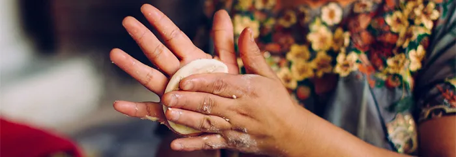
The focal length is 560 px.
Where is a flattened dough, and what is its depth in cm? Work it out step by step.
Pixel: (187, 72)
Edge pixels: (171, 128), (204, 59)
Size in pixels = √((204 − 171)² + (128 − 59)²) = 76 px
Actual size ≈ 8.3 cm
Depth = focal length × actual size ÷ size in pixels = 560 × 8.3 ÷ 76 = 61.2 cm
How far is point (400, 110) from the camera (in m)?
0.731
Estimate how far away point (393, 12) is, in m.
0.741
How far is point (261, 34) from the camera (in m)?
0.810
